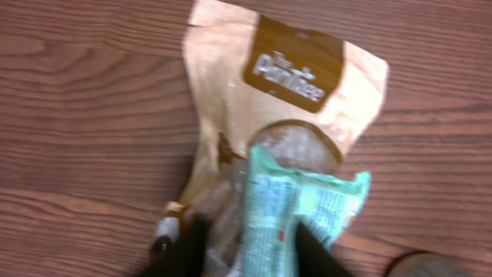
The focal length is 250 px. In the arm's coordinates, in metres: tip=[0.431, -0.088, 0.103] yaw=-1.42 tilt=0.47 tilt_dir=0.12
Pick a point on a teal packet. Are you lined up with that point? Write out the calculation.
Teal packet: pixel (293, 195)
Spot straight below the gripper: (243, 199)
Error right in the picture ≈ 0.027 m
Error up in the picture ≈ 0.003 m
Picture right, in the arm's axes = (cos(yaw), sin(yaw)) = (cos(-1.42), sin(-1.42)) = (0.150, -0.989)
Picture up, in the arm's axes = (-sin(yaw), cos(yaw)) = (0.989, 0.150)
Move = error right × picture right + error up × picture up = 0.027 × (0.150, -0.989) + 0.003 × (0.989, 0.150) = (0.007, -0.026) m
New position = tip + move = (0.431, -0.088) + (0.007, -0.026) = (0.438, -0.114) m
Length of the move = √(0.007² + (-0.026)²) = 0.027 m
Lined up (within 0.02 m)? 0.027 ≥ 0.02, so no
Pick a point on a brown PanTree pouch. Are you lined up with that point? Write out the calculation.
Brown PanTree pouch: pixel (289, 85)
Spot straight below the gripper: (243, 199)
Error right in the picture ≈ 0.032 m
Error up in the picture ≈ 0.073 m
Picture right, in the arm's axes = (cos(yaw), sin(yaw)) = (cos(-1.42), sin(-1.42)) = (0.150, -0.989)
Picture up, in the arm's axes = (-sin(yaw), cos(yaw)) = (0.989, 0.150)
Move = error right × picture right + error up × picture up = 0.032 × (0.150, -0.989) + 0.073 × (0.989, 0.150) = (0.077, -0.021) m
New position = tip + move = (0.431, -0.088) + (0.077, -0.021) = (0.508, -0.109) m
Length of the move = √(0.077² + (-0.021)²) = 0.080 m
Lined up (within 0.02 m)? 0.080 ≥ 0.02, so no
